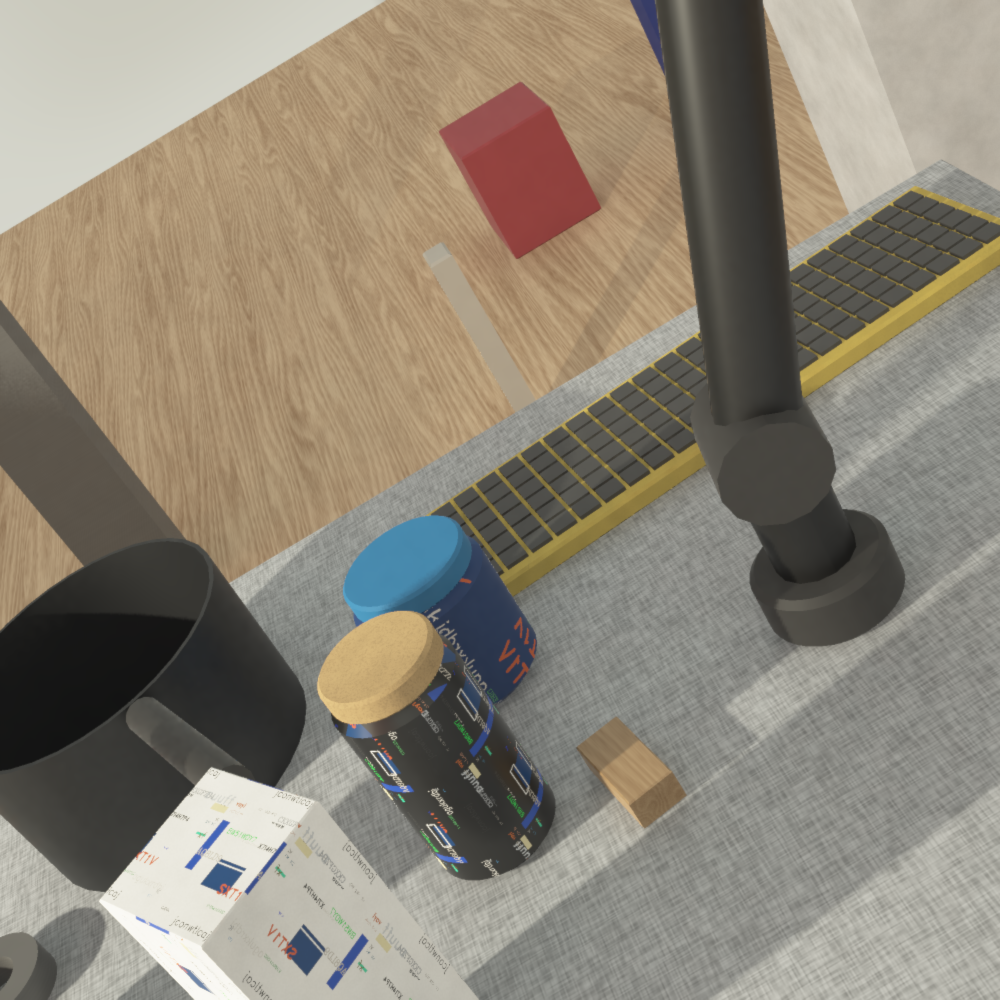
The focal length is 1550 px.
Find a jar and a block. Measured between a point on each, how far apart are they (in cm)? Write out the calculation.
Jar: pixel (447, 596), depth ~ 87.3 cm
Block: pixel (631, 772), depth ~ 78.7 cm
Gap across the image ~ 12.8 cm
Depth gap = 87.3 - 78.7 = 8.6 cm
Distance = sqrt(gap across the image**2 + depth gap**2) = sqrt(12.8**2 + 8.6**2) = 15.4 cm
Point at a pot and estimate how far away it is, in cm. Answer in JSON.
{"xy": [104, 667], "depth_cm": 107.7}
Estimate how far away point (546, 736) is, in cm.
87.2
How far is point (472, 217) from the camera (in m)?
3.373
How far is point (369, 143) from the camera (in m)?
4.099
